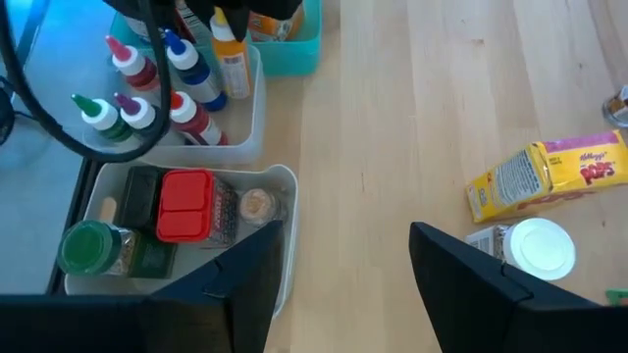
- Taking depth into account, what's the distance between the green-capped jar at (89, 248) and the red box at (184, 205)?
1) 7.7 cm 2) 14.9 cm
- 1
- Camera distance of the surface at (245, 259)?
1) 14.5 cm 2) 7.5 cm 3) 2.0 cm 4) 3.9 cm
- 2
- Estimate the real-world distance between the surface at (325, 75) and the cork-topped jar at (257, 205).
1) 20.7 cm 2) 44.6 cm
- 1
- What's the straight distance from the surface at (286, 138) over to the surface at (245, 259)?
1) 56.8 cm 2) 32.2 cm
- 2
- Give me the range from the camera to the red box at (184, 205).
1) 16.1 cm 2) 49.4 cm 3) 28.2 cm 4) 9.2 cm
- 3
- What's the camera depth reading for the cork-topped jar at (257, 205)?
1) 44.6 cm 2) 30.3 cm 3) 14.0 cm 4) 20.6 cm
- 2
